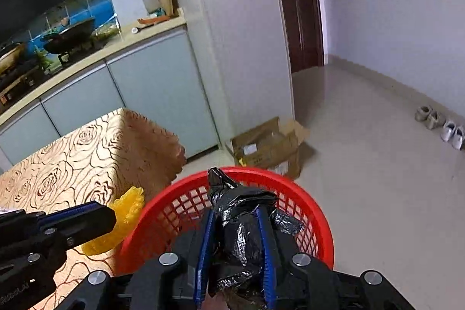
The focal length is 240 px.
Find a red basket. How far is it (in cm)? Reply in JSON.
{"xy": [178, 206], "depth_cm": 27.7}
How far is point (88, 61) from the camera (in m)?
0.802
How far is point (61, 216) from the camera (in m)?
0.118
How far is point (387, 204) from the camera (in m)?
0.887
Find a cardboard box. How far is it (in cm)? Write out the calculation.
Position in the image: (270, 146)
Endpoints: (238, 135), (298, 150)
Apparent size = √((298 − 238)² + (150 − 135)²) = 62 px
Actual size ≈ 27.2 cm
Distance from the camera = focal length × actual size ÷ apparent size = 240 × 27.2 ÷ 62 = 105.3 cm
